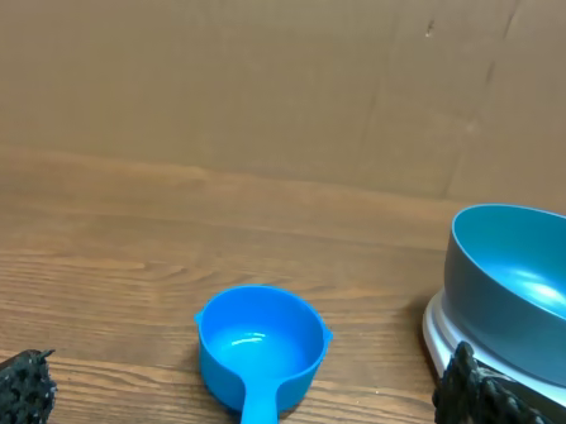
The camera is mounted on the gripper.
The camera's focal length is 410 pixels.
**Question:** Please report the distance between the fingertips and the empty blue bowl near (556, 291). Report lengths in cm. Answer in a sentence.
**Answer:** The gap from the gripper tips to the empty blue bowl near (556, 291) is around 37.3 cm.

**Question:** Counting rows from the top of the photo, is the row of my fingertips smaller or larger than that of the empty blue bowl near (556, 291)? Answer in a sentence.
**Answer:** The row number is larger for the fingertips.

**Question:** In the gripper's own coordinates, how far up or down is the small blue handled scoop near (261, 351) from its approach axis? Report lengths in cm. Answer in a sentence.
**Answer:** The TCP, moving up or down in the tool frame to center on the small blue handled scoop near (261, 351), needs to go 15.1 cm down.

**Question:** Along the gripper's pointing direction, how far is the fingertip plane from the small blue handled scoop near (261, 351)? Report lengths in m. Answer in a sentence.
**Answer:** Counting only the direction the gripper points, the small blue handled scoop near (261, 351) is ahead of the jaw tips by 0.172 m.

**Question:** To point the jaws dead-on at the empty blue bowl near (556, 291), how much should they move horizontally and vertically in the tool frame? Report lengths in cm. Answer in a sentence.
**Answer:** The sideways and vertical offset from the gripper's axis to the empty blue bowl near (556, 291) is 26.5 cm right and 13.4 cm down.

